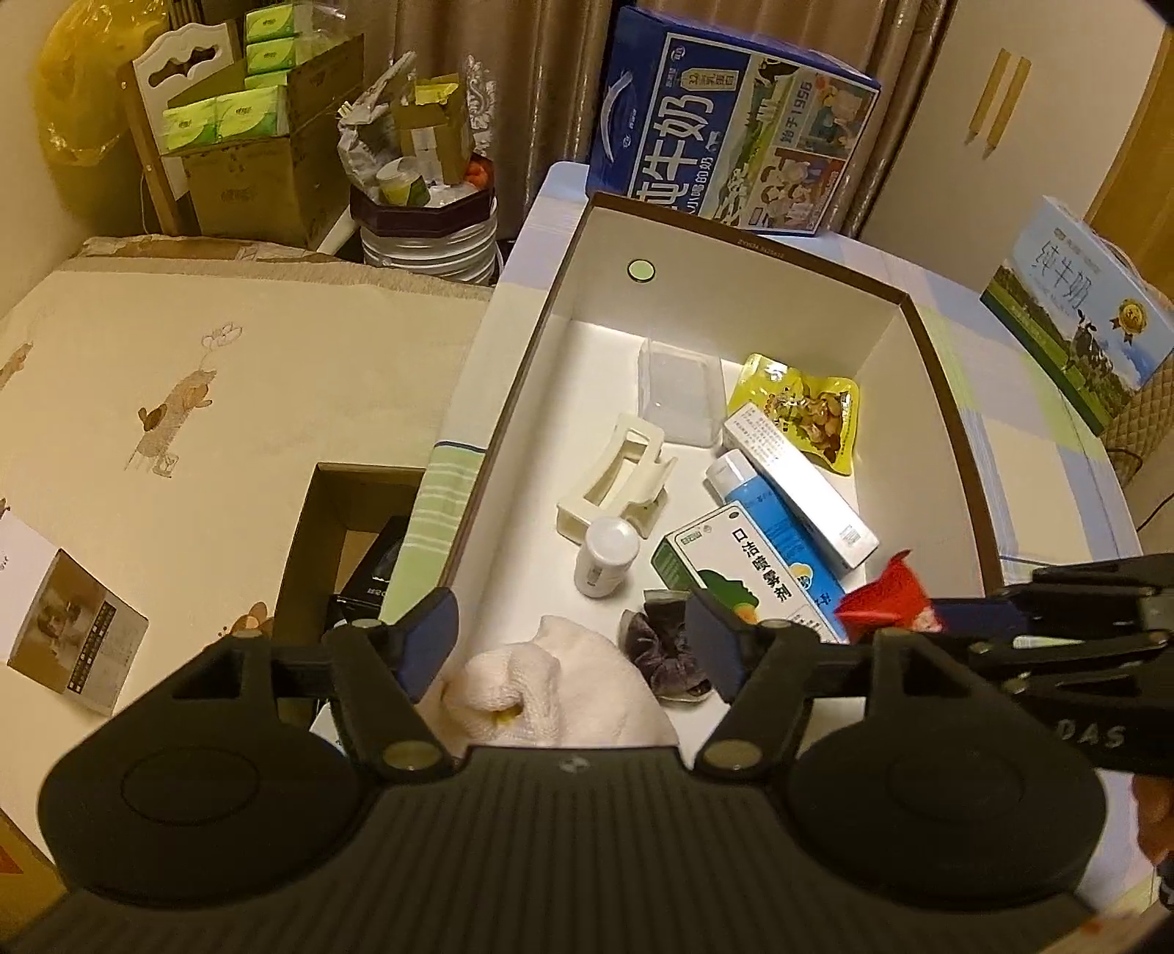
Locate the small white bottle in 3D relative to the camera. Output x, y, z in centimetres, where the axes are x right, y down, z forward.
(1.6, 4.0, 25.8)
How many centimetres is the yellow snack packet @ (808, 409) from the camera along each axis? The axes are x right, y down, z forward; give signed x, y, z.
(17.3, -4.1, 37.7)
